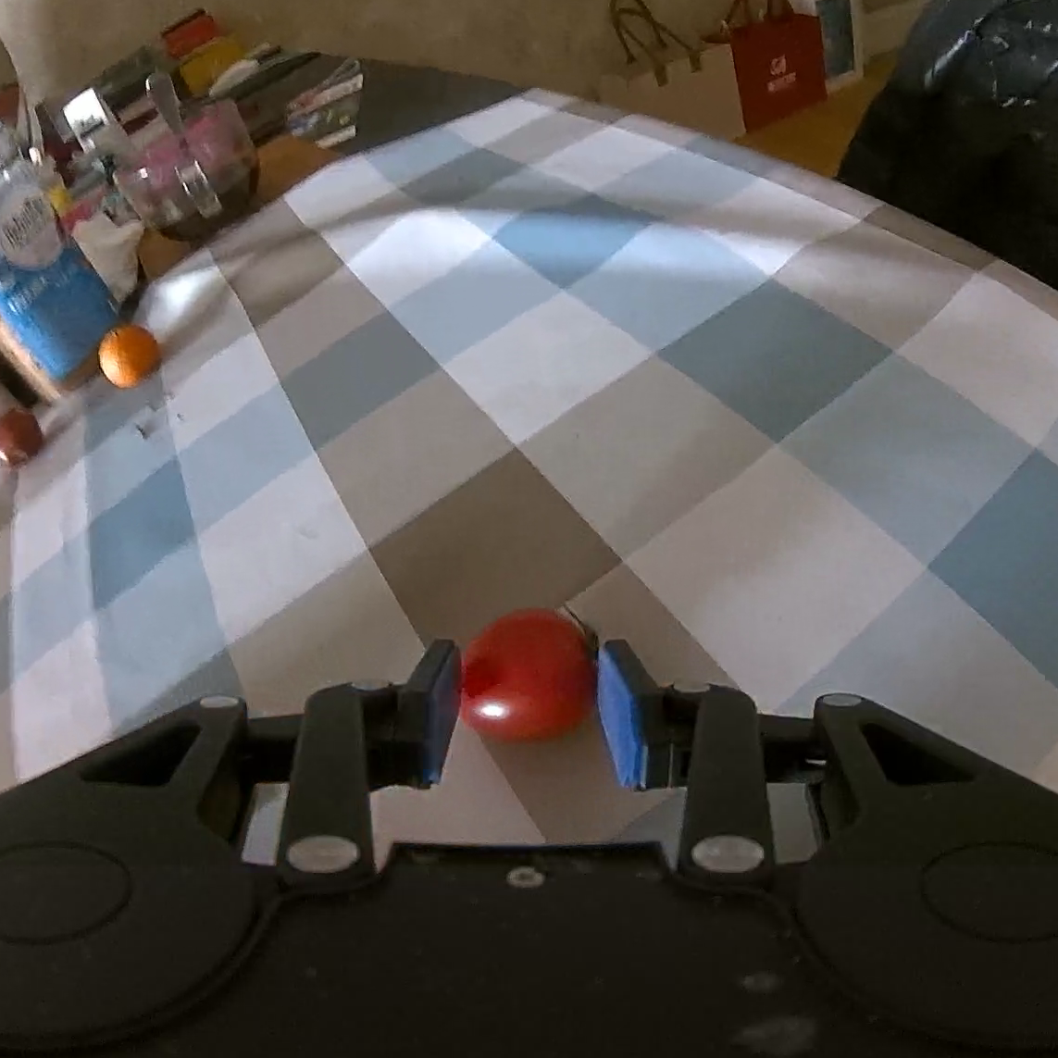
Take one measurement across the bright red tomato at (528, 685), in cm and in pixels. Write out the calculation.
Actual span ~ 3.0 cm
Opposite edges: (528, 609), (528, 741)
Span in the image = 741 - 609 = 132 px
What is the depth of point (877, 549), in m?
0.179
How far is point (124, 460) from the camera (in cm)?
31.9
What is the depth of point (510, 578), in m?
0.210
